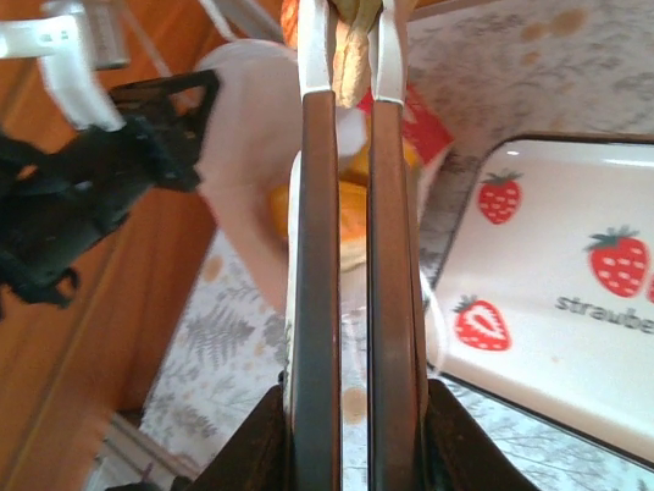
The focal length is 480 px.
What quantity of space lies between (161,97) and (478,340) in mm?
348

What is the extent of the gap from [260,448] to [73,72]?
300 mm

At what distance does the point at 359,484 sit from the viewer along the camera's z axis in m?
0.483

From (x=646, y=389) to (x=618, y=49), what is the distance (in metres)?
0.345

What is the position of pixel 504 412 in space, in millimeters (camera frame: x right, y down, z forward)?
(160, 150, 420)

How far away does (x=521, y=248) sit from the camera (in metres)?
0.464

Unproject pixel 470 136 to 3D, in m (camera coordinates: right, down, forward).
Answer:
(0.171, -0.130, 0.560)

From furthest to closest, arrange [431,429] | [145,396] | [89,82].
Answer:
1. [145,396]
2. [89,82]
3. [431,429]

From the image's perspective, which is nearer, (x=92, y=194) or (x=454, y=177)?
(x=92, y=194)

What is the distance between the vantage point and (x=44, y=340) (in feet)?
2.304

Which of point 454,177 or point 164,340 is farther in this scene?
point 164,340

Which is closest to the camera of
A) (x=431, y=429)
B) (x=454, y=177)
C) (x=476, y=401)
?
(x=431, y=429)

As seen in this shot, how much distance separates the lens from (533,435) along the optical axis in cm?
39.8

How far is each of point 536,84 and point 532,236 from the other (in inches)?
7.45

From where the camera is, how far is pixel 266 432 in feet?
0.237

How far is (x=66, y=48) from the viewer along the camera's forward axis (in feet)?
0.935

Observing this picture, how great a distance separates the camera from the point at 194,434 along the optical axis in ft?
2.178

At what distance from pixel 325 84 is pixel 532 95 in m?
0.498

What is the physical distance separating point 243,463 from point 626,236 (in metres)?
0.442

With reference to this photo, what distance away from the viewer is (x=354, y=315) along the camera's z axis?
0.565m

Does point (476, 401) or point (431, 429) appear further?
point (476, 401)

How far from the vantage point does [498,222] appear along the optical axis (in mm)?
489

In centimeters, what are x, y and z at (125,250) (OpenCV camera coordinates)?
(-32.5, 0.9, 77.6)
